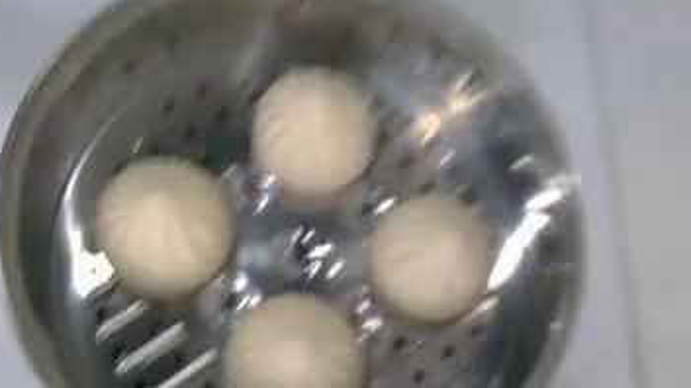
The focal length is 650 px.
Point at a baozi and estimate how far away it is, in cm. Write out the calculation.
Position in the image: (314, 132)
Edges: (264, 93), (362, 171)
Apparent size = √((362 - 264)² + (171 - 93)²) = 125 px
Physical size ≈ 7.2 cm
Distance = focal length × physical size / apparent size = 650 × 7.2 / 125 = 37.4 cm
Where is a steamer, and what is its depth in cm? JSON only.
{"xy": [26, 173], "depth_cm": 31.9}
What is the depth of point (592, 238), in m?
0.598
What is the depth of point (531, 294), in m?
0.368
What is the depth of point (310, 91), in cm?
36.8
